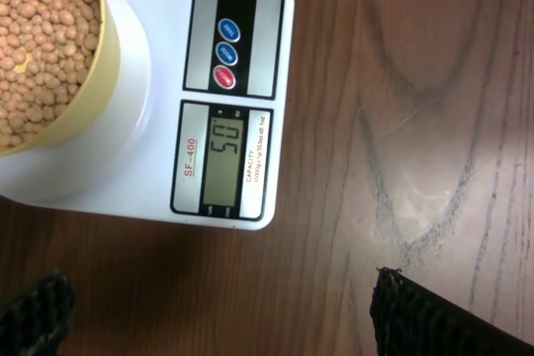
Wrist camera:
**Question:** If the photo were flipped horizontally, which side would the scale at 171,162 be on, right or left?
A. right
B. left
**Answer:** A

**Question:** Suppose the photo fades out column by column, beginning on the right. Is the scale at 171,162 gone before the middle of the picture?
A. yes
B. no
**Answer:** B

